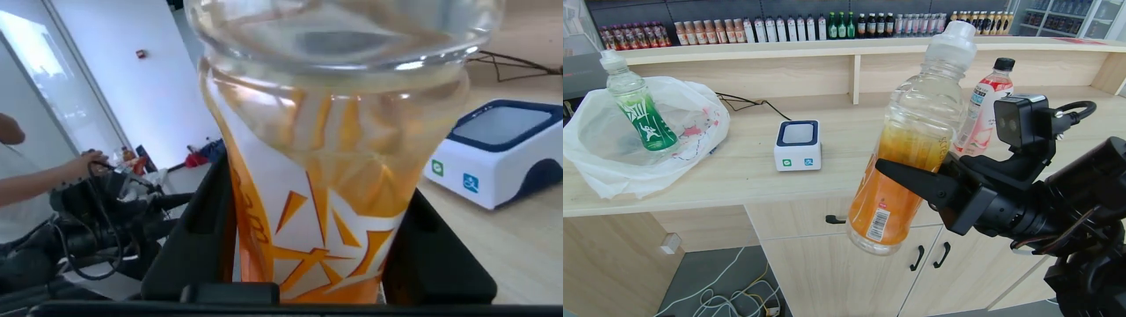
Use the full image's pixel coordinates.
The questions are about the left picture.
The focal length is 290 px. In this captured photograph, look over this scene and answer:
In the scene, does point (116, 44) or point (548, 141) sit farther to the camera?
point (116, 44)

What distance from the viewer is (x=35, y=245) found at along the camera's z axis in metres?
0.46

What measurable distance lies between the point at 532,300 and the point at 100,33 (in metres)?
3.52

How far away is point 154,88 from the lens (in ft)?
9.97

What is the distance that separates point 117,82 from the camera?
2.99m

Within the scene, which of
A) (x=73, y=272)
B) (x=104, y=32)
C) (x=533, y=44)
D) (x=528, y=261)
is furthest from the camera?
(x=104, y=32)

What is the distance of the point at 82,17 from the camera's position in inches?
110.06

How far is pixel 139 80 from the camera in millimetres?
2979

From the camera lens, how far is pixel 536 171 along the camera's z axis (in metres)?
0.28

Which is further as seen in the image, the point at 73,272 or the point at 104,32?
the point at 104,32

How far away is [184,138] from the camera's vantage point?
131.52 inches

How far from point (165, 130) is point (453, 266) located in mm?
3489

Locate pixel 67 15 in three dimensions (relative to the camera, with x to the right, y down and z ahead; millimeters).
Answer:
(-2093, -1410, 2790)

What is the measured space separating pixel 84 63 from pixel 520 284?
3687mm

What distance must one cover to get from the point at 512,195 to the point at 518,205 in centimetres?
1.0

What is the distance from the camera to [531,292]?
0.21 meters

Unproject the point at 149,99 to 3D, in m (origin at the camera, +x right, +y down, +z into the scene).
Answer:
(-1.414, -0.654, 3.076)
